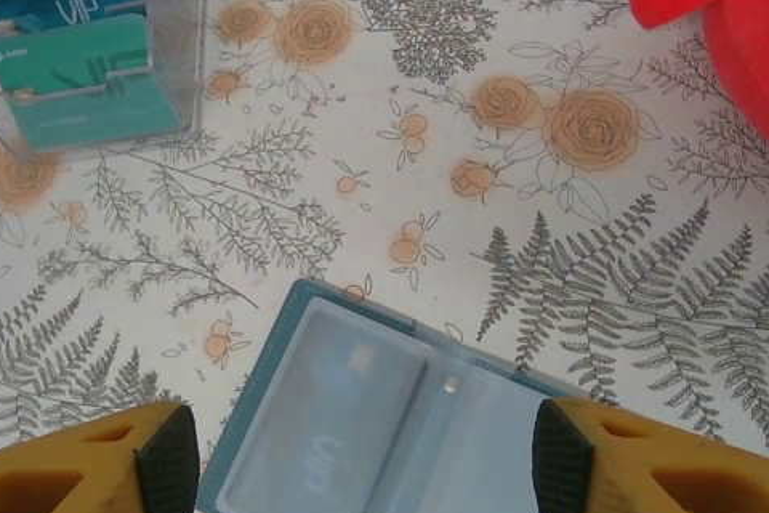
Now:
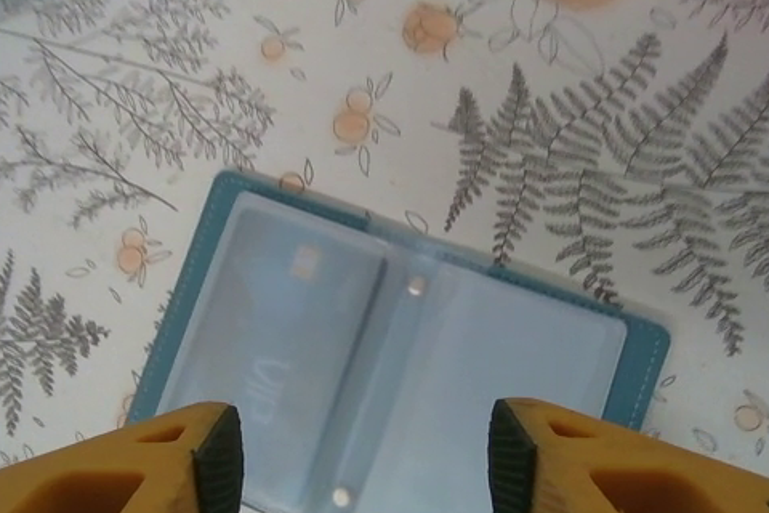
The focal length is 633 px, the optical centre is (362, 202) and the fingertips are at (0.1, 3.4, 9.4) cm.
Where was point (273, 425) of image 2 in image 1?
[325, 495]
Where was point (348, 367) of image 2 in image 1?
[391, 450]
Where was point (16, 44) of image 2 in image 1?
[144, 166]
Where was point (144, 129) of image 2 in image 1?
[238, 240]
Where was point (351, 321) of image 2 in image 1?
[396, 410]
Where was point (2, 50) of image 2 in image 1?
[131, 171]
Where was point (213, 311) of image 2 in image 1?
[283, 393]
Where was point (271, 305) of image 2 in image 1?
[331, 392]
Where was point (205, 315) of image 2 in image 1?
[276, 396]
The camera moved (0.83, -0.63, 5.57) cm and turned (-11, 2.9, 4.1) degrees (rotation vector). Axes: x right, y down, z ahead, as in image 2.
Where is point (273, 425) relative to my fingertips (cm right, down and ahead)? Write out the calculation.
In image 1: (325, 495)
Lens distortion: small
Without the rotation = (325, 495) rotated by (11, -2.9, -4.1) degrees = (312, 362)
Shift in y = 362 - 425 = -63 px
Pixels from centre = 362 - 202 = 160 px
Depth = (focal length × move down - pixels from centre × move ahead) / shift = (633 × (-0.63) - 160 × 5.57) / (-63) = (-398.79 - 891.2) / (-63) = -1289.99 / (-63) = 20.5 cm
Right of the camera = (x - centre x) × depth / focal length = (273 - 362) × 20.5 / 633 = -2.9 cm
Down from the camera = (y - centre y) × depth / focal length = (425 - 202) × 20.5 / 633 = 7.2 cm
From the fingertips = (right, down, depth) - fingertips = (-2.9, 7.2, 20.5) - (0.1, 3.4, 9.4) = (-3.0, 3.8, 11.1) cm
Between the fingers? no
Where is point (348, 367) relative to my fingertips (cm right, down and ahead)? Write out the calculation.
In image 1: (391, 450)
Lens distortion: small
Without the rotation = (391, 450) rotated by (11, -2.9, -4.1) degrees = (371, 317)
Shift in y = 317 - 367 = -50 px
Pixels from centre = 317 - 202 = 115 px
Depth = (focal length × move down - pixels from centre × move ahead) / shift = (633 × (-0.63) - 115 × 5.57) / (-50) = (-398.79 - 640.55) / (-50) = -1039.34 / (-50) = 20.8 cm
Right of the camera = (x - centre x) × depth / focal length = (348 - 362) × 20.8 / 633 = -0.5 cm
Down from the camera = (y - centre y) × depth / focal length = (367 - 202) × 20.8 / 633 = 5.4 cm
From the fingertips = (right, down, depth) - fingertips = (-0.5, 5.4, 20.8) - (0.1, 3.4, 9.4) = (-0.6, 2.0, 11.4) cm
Between the fingers? no
